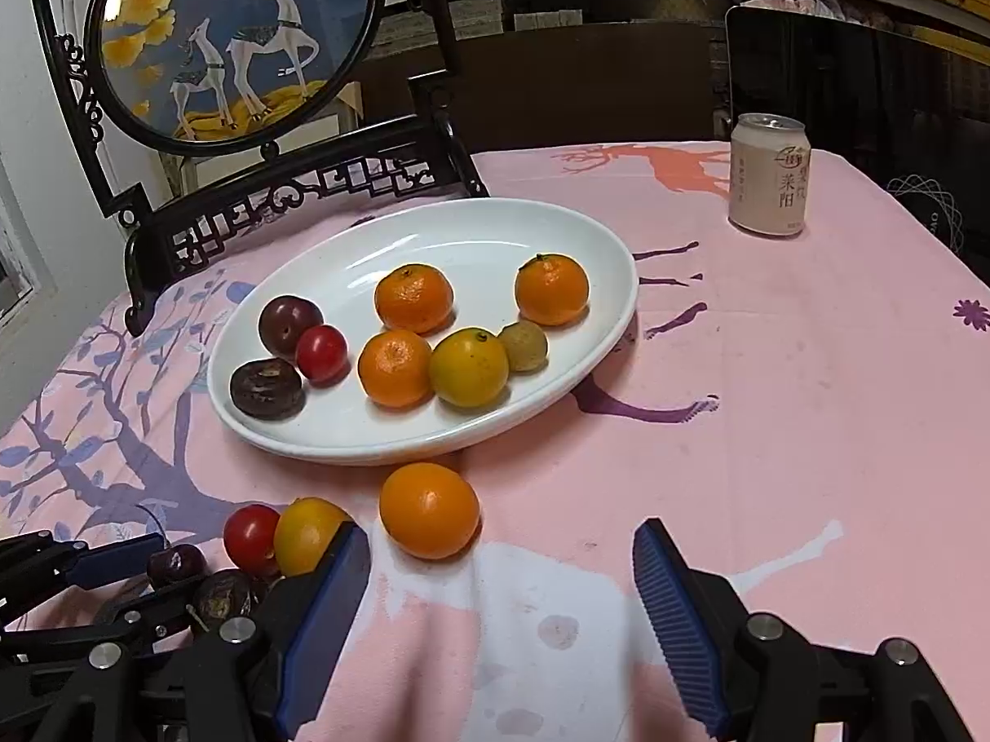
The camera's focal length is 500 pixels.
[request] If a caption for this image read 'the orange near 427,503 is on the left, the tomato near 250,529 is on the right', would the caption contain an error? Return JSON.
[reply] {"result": "yes"}
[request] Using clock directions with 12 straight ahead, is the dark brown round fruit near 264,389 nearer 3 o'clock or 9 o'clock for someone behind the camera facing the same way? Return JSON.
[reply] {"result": "9 o'clock"}
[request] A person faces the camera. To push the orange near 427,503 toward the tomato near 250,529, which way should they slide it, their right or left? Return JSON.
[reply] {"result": "right"}
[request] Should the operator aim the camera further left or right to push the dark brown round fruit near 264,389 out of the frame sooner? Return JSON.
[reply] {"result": "right"}
